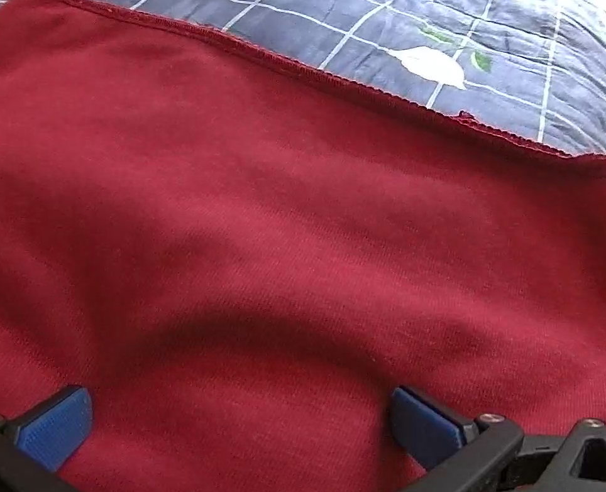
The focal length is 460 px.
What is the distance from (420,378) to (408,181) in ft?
0.294

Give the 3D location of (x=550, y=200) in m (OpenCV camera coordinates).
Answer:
(0.117, -0.023, 0.197)

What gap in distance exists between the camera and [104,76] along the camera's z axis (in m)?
0.208

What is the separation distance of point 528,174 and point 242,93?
14.3 cm

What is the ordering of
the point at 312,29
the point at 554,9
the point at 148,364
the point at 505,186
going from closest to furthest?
the point at 148,364
the point at 505,186
the point at 312,29
the point at 554,9

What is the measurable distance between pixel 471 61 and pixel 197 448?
29.6 cm

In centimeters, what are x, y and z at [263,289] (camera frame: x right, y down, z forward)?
(-1.4, 1.5, 16.2)

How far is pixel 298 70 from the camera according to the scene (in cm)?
22.8

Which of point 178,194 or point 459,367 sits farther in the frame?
point 178,194

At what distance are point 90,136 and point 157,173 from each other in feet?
0.127

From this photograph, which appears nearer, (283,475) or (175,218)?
(283,475)

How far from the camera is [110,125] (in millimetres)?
188

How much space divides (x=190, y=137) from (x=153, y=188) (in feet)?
0.104

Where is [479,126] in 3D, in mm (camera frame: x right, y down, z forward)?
(88, -59, 215)

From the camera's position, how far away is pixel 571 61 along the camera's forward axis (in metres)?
0.320

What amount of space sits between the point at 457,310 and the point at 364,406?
0.169 feet

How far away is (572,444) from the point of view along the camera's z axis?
0.076 metres

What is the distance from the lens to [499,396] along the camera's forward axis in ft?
0.492

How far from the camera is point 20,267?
15.5 centimetres

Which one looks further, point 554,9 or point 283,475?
point 554,9

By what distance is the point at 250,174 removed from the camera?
0.617 ft

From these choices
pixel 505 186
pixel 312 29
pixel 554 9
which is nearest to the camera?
pixel 505 186

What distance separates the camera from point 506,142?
0.205 metres
